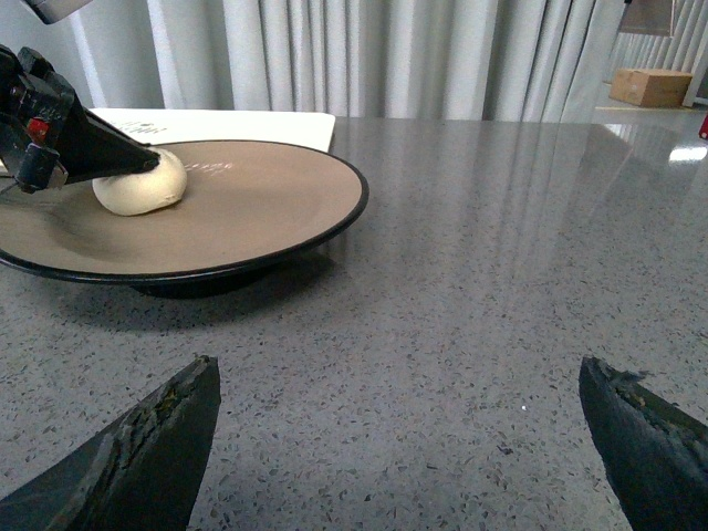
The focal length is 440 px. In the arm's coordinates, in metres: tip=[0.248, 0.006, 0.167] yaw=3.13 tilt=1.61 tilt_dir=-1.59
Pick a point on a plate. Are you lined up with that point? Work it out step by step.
Plate: at (261, 201)
Where the gripper would land, going straight down: below the picture
Gap right in the picture ≈ -0.077 m
Gap up in the picture ≈ 0.231 m
Picture right, in the arm's axes = (cos(yaw), sin(yaw)) = (cos(3.13), sin(3.13)) = (-1.000, 0.012)
Picture up, in the arm's axes = (-sin(yaw), cos(yaw)) = (-0.012, -1.000)
Move = gap right * picture right + gap up * picture up = -0.077 * (-1.000, 0.012) + 0.231 * (-0.012, -1.000) = (0.074, -0.232) m
Target = tip + move = (0.248, 0.006) + (0.074, -0.232) = (0.322, -0.226) m
Length of the move = sqrt(0.074^2 + (-0.232)^2) = 0.244 m
Lined up (within 0.02 m)? 0.244 >= 0.02, so no
